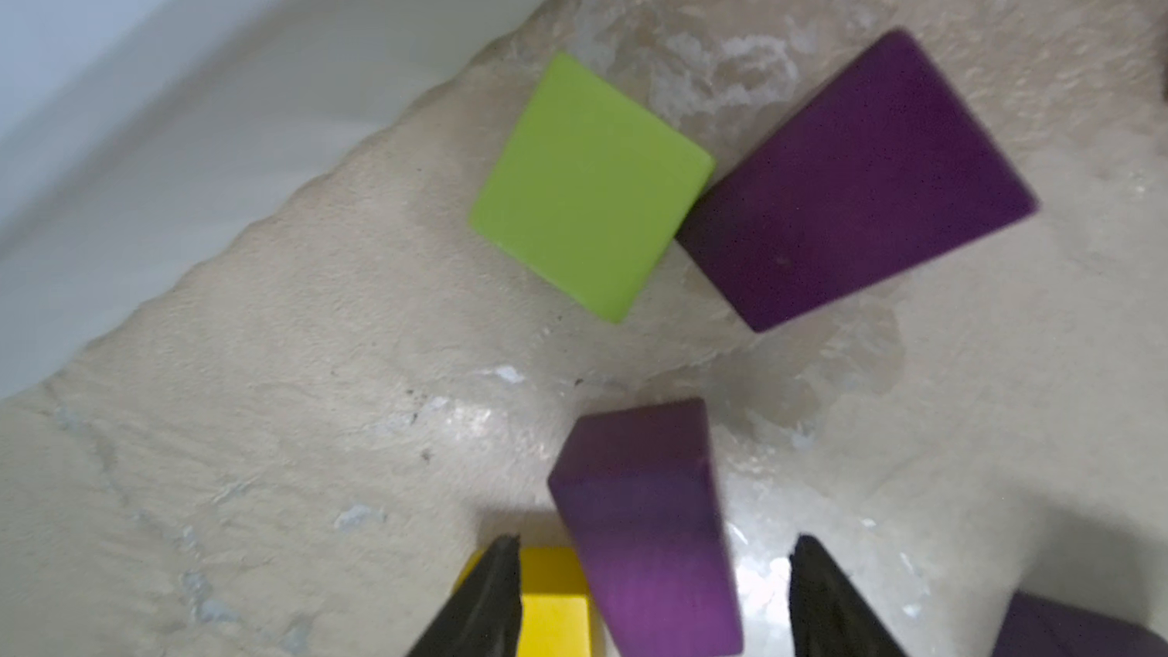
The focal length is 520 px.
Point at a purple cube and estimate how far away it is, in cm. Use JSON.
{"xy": [632, 488], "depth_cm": 9.2}
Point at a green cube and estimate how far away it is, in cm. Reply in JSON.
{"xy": [597, 179], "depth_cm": 8.0}
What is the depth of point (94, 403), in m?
0.125
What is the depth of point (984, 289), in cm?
10.8
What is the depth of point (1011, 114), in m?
0.103
